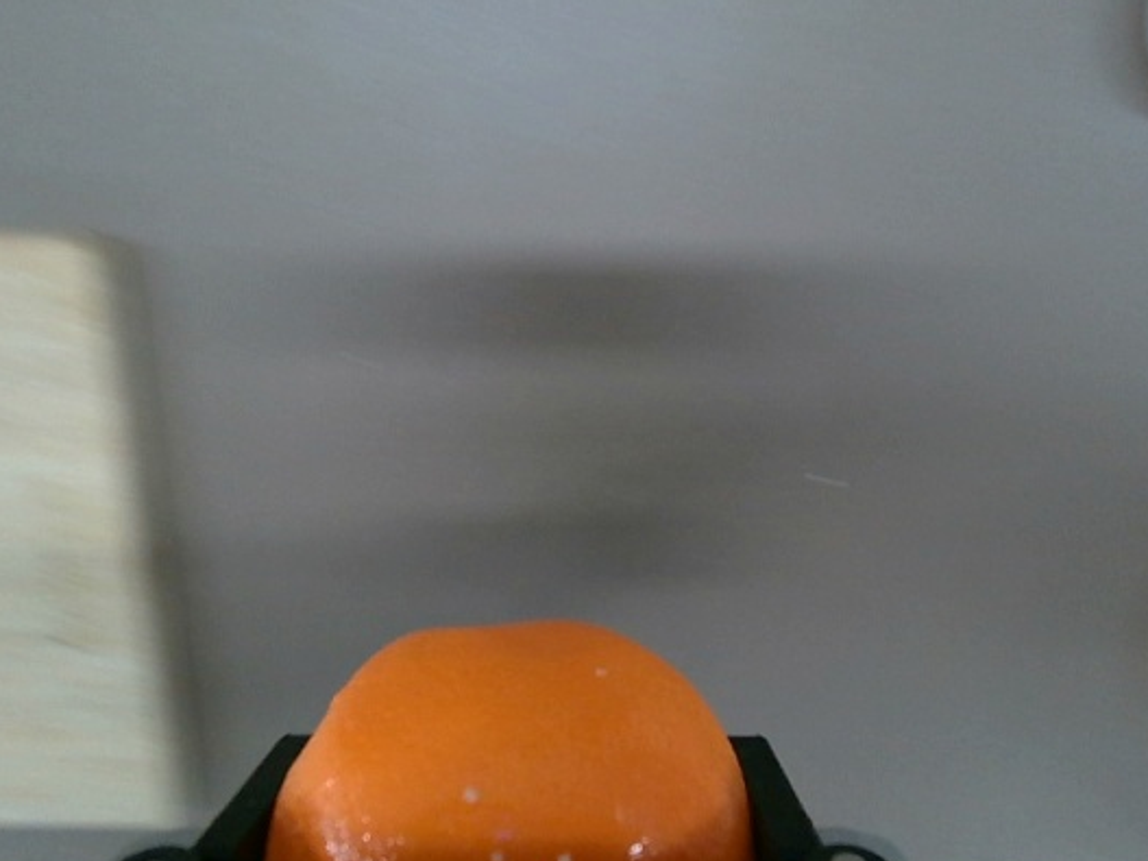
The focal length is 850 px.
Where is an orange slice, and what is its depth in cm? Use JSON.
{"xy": [515, 790], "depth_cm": 10.7}
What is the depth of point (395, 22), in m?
0.26
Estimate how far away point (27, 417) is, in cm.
28.8
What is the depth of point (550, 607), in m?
0.33
